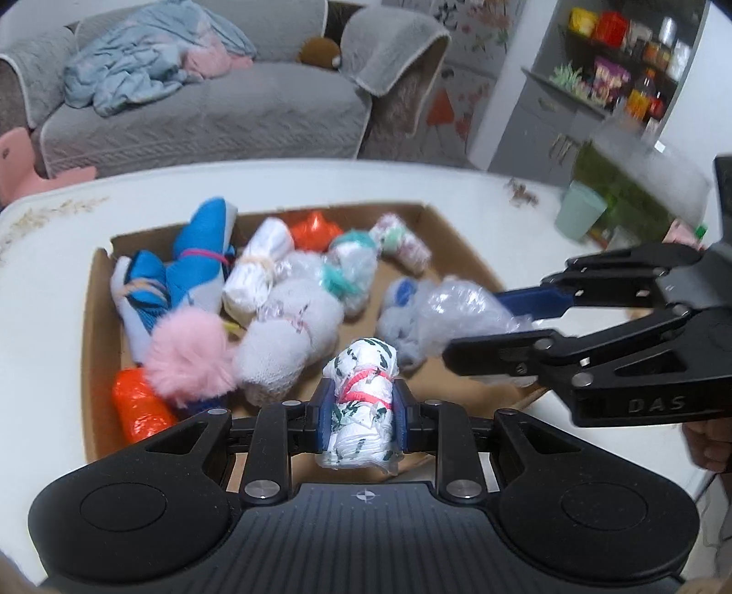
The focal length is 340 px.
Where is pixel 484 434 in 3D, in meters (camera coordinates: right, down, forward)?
(0.035, 0.038, 0.090)

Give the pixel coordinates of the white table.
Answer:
(46,273)

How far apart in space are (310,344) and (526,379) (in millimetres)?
124

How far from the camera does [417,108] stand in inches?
43.07

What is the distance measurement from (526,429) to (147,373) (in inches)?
7.42

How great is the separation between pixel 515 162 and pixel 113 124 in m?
1.55

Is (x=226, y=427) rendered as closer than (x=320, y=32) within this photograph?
Yes

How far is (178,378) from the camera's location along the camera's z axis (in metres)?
0.17

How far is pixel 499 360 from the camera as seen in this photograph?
13.5 cm

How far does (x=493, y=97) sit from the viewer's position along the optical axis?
52.49 inches

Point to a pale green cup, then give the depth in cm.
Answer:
(579, 210), 45.2 cm

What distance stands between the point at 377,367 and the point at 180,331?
118mm

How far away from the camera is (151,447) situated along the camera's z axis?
0.07 meters

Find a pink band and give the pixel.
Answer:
(355, 395)

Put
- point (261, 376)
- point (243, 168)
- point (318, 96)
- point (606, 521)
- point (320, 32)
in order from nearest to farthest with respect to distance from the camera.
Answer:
point (606, 521) → point (261, 376) → point (243, 168) → point (318, 96) → point (320, 32)

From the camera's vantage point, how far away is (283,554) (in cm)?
4.2

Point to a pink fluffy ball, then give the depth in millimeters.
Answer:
(188,361), 170 millimeters

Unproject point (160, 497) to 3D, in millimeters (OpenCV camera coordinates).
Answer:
(-40, 38, 49)

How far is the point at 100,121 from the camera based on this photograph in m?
0.66

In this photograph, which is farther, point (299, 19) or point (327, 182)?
point (299, 19)

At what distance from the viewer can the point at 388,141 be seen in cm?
116.7

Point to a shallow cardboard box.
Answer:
(98, 315)
